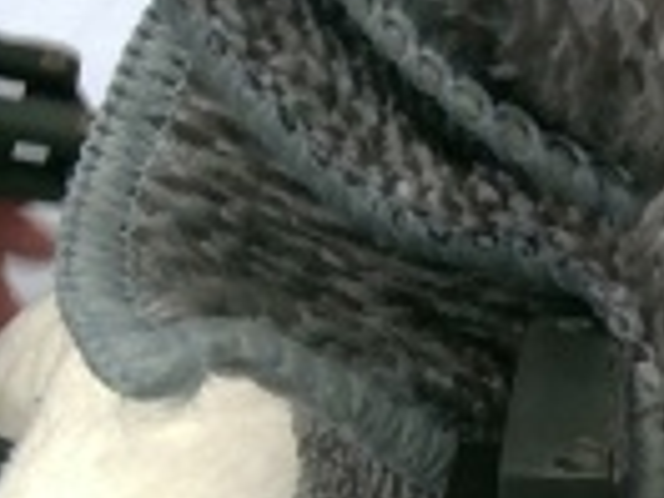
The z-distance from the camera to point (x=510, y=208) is 3.7 in.
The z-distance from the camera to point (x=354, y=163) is 3.9 in.
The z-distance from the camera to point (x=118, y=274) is 4.7 in.
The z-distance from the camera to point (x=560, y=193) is 3.6 in.
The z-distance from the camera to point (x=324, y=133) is 3.9 in.
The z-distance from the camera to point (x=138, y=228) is 4.6 in.
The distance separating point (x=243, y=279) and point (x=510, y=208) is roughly 1.2 in.
